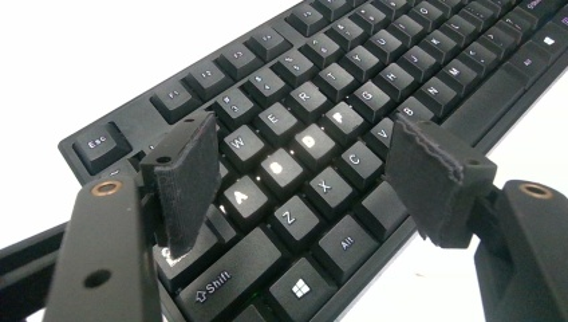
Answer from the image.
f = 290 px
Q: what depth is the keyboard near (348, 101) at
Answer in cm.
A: 13.9
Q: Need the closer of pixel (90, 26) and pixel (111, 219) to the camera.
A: pixel (111, 219)
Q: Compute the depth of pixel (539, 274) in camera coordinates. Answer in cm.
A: 4.8
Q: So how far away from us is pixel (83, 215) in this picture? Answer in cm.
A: 6.1
